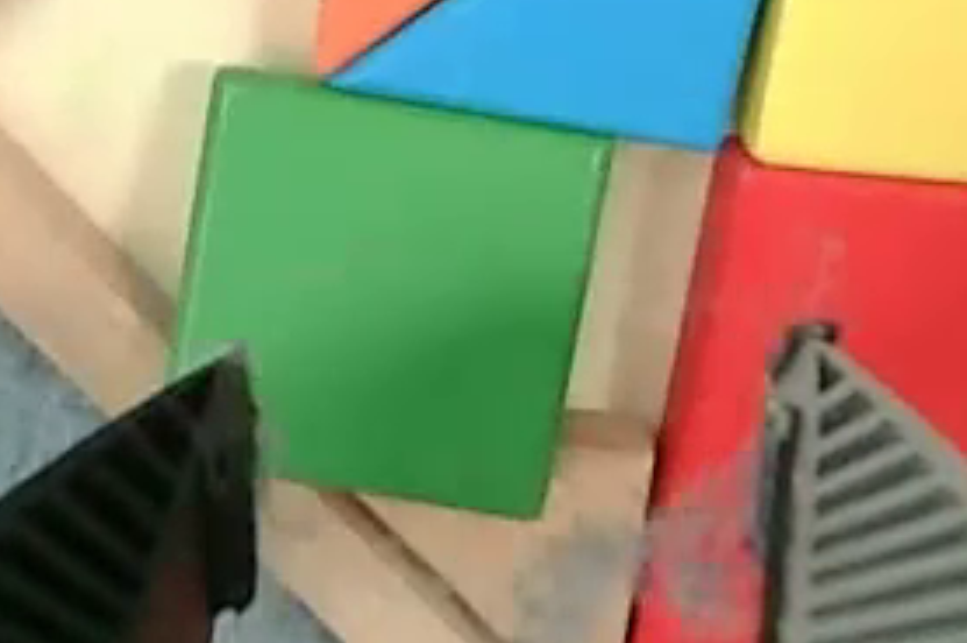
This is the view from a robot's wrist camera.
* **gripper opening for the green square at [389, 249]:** 35 millimetres
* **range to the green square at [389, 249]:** 140 millimetres
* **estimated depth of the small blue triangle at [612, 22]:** 132 millimetres
